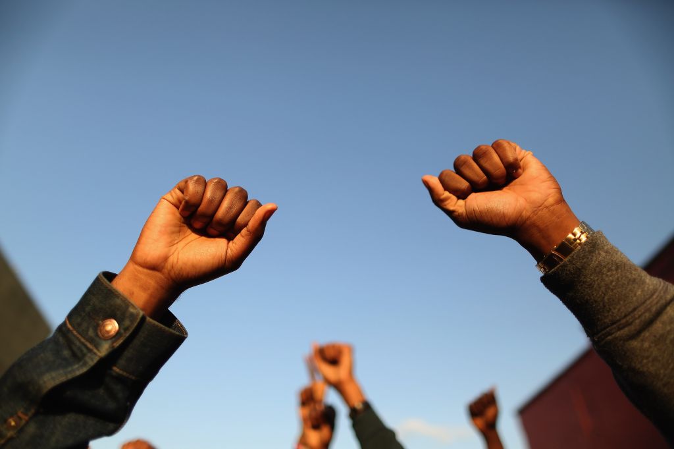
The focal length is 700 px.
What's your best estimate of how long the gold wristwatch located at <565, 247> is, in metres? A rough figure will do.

0.07

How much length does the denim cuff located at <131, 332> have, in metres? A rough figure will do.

0.11

